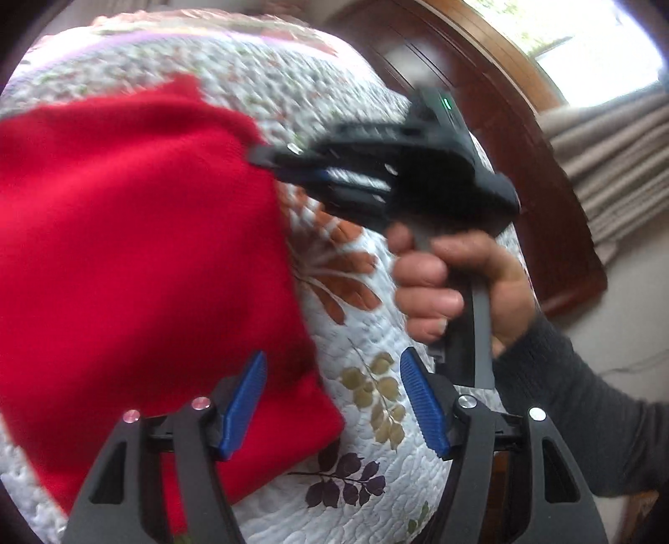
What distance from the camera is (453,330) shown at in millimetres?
137

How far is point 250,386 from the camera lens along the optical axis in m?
0.093

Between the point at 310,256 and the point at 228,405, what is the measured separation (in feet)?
0.454

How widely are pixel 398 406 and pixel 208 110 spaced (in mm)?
282

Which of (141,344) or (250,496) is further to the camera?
(250,496)

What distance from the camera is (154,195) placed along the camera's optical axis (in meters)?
0.100

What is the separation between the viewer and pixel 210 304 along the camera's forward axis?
116mm

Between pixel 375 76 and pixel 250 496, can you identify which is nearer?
pixel 250 496

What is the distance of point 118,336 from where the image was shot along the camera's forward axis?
81mm

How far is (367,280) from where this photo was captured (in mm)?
232

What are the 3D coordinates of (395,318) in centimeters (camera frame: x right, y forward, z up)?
(6.1, 24.5, -3.3)

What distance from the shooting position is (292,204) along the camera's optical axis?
197 mm

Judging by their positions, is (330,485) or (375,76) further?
(375,76)

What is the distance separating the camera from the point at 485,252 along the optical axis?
0.122 meters

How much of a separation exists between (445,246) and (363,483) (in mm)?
197

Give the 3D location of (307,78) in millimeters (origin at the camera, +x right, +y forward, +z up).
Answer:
(-28, 203, 215)

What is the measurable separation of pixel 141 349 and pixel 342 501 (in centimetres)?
18.4
